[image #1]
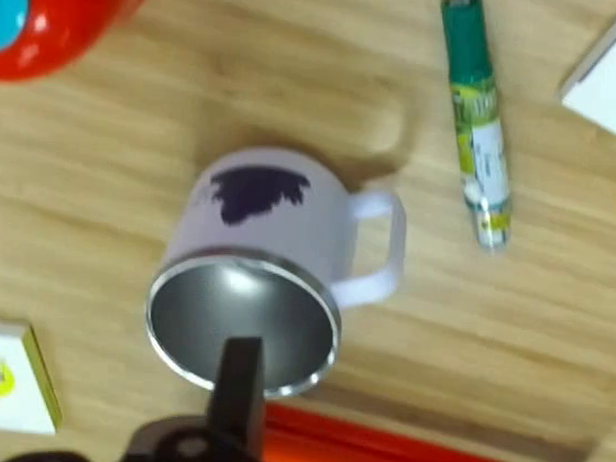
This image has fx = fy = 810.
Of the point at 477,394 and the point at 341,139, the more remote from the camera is the point at 477,394.
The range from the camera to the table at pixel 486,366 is 20 in.
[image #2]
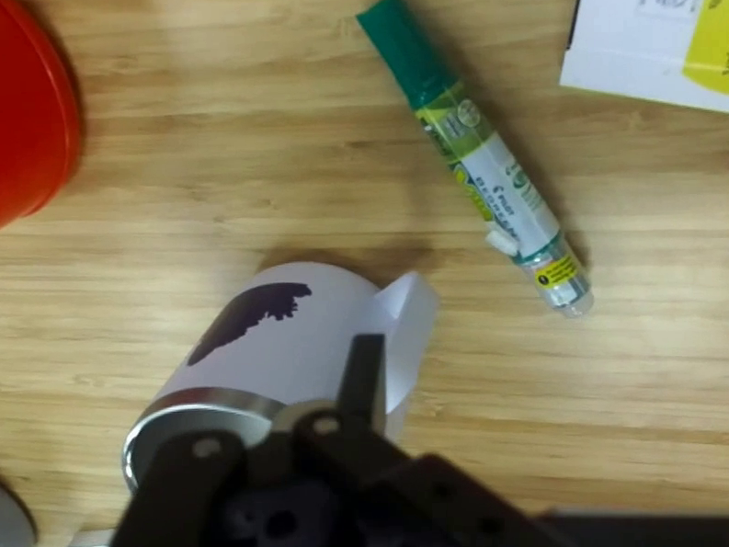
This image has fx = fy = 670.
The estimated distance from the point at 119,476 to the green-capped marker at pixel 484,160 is 13 in.
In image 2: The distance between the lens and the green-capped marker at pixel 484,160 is 9 in.
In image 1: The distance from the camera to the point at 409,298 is 19 in.
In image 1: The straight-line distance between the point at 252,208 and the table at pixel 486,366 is 9 in.
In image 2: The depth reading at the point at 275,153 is 11 in.
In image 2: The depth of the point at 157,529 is 4 in.
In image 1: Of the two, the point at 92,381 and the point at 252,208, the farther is the point at 92,381.
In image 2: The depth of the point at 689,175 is 9 in.
